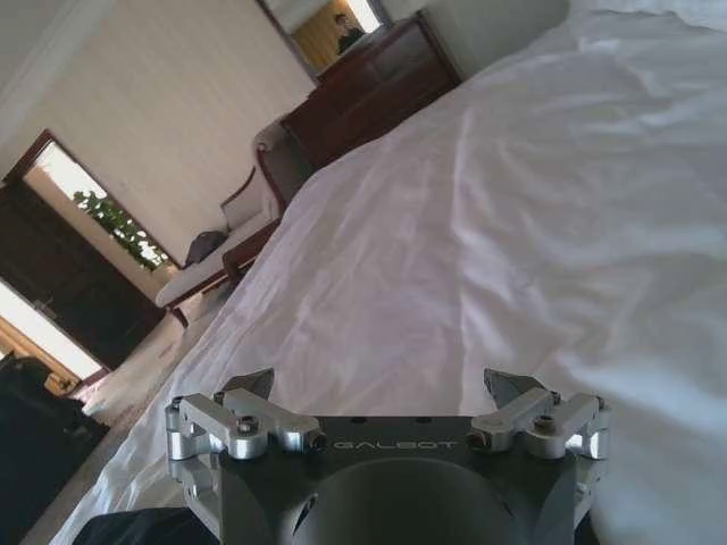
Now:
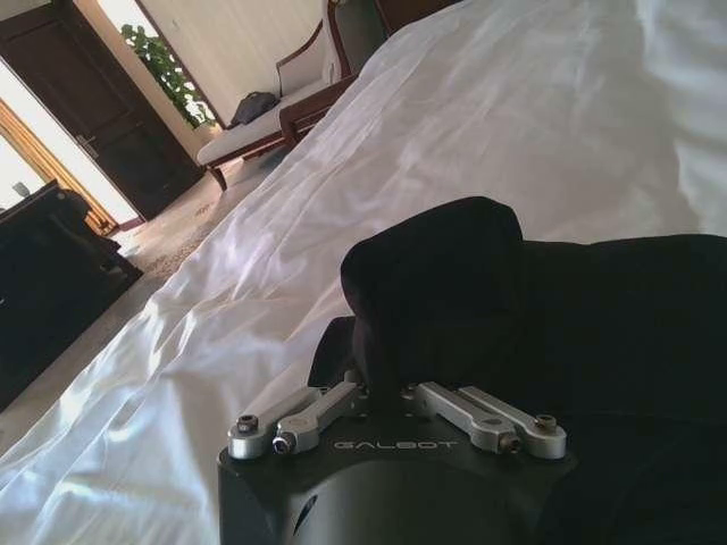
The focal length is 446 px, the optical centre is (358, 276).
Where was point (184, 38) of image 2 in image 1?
[132, 195]
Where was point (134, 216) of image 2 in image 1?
[98, 368]
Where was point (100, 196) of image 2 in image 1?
[61, 355]
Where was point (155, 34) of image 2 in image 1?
[105, 195]
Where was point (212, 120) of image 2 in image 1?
[169, 261]
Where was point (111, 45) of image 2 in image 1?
[64, 212]
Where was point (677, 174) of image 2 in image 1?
[459, 316]
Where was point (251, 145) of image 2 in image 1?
[205, 282]
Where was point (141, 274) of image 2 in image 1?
[108, 429]
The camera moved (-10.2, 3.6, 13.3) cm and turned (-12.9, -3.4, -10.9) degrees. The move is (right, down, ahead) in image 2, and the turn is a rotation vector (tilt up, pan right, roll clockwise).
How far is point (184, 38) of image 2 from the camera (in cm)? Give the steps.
Same point in image 1: (132, 195)
Lens distortion: small
With the camera's turn undone = (132, 195) rotated by (12.9, 3.4, 10.9) degrees = (178, 47)
Parallax in y = 47 − 38 = 9 px, too small to triangulate
Depth ≈ 386.9 cm
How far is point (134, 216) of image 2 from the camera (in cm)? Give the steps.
Same point in image 1: (98, 368)
Lens distortion: small
With the camera's turn undone = (98, 368) rotated by (12.9, 3.4, 10.9) degrees = (131, 220)
Parallax in y = 220 − 216 = 4 px, too small to triangulate
Depth ≈ 455.1 cm
